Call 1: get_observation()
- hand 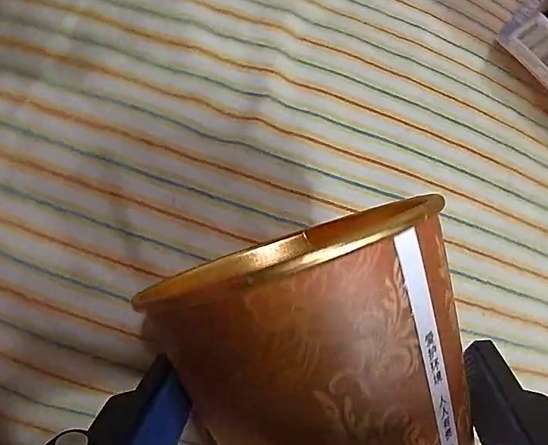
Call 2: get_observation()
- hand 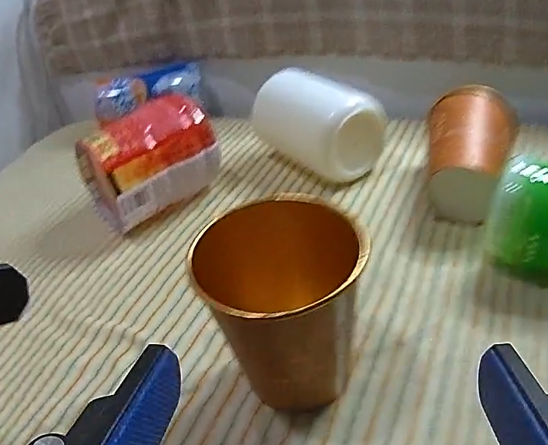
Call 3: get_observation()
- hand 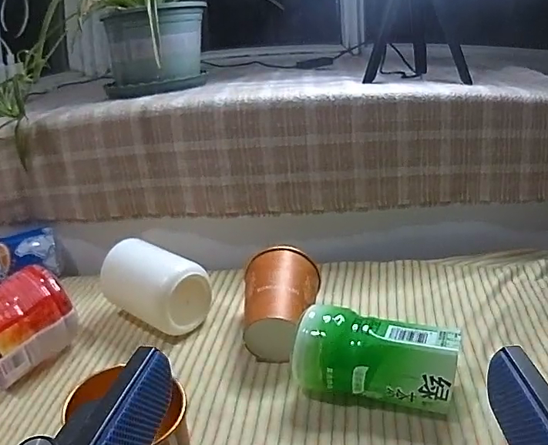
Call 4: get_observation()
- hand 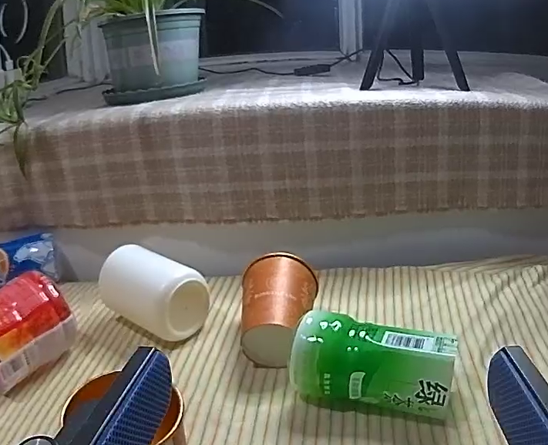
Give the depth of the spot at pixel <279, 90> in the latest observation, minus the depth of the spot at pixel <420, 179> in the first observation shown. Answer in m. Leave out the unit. 0.414
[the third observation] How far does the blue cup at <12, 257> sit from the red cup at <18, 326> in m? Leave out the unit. 0.194
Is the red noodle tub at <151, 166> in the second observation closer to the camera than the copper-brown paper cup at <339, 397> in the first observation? No
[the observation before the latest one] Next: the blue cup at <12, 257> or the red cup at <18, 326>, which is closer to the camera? red cup
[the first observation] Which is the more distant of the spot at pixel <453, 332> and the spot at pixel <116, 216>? spot at pixel <116, 216>
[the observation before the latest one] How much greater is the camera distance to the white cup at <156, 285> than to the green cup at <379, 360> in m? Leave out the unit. 0.100
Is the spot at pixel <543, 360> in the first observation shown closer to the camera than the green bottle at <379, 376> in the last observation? Yes
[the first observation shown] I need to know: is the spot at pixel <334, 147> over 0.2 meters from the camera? No
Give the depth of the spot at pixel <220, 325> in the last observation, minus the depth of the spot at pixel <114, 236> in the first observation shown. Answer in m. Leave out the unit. 0.315
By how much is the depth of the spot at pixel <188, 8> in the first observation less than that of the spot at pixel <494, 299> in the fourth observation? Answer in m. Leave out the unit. 0.270
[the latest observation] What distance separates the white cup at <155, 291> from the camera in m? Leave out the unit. 0.407
